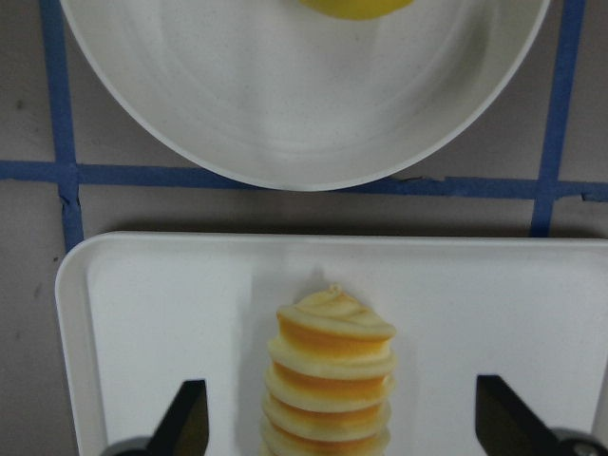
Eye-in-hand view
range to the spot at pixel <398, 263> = 230 millimetres
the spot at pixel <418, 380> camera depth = 248 millimetres
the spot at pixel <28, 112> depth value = 211 millimetres
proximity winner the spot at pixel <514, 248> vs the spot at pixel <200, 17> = the spot at pixel <200, 17>
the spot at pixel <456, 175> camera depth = 220 millimetres
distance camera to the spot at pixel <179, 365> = 245 millimetres
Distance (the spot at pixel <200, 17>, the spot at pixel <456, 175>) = 141 millimetres
